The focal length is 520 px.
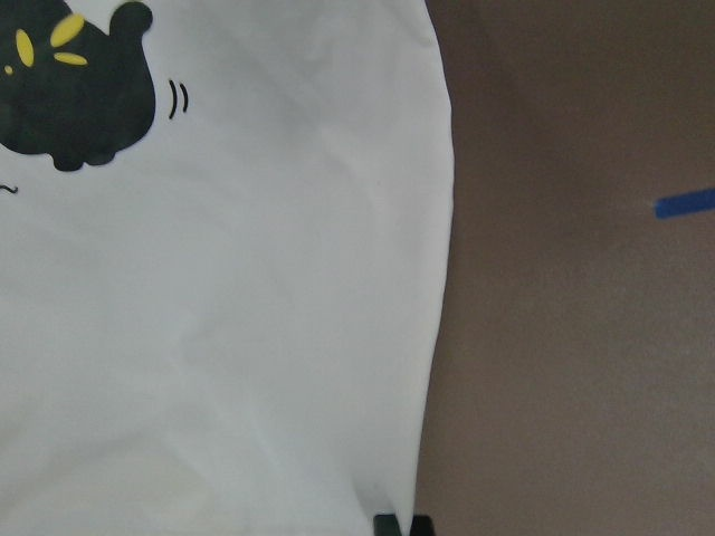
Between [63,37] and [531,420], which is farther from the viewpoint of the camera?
[63,37]

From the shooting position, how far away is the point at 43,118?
270 mm

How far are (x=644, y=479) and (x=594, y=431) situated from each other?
2.9cm

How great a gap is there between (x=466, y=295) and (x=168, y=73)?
0.183 m

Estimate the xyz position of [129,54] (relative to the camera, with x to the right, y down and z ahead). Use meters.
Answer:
(-0.115, -0.107, 0.259)

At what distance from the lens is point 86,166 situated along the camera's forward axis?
0.272 metres

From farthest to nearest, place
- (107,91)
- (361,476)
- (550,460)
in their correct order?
(107,91)
(550,460)
(361,476)

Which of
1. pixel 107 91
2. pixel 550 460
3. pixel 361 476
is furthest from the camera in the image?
pixel 107 91

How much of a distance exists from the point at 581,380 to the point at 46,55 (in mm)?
310

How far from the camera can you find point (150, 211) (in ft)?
0.878

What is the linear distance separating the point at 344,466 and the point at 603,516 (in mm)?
122

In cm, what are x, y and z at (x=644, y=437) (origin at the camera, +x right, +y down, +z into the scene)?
(12.7, 7.6, 23.0)

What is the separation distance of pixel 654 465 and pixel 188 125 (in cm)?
27.1

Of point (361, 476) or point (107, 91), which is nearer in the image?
point (361, 476)

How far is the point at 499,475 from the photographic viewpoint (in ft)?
0.803

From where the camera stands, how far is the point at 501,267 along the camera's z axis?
238 mm

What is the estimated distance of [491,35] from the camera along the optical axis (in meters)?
0.222

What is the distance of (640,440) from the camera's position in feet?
0.755

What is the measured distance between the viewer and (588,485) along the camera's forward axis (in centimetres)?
23.6

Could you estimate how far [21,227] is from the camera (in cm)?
28.1

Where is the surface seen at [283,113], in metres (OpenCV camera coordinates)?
(-0.036, -0.073, 0.247)

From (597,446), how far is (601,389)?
26 mm

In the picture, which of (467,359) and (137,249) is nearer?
(467,359)
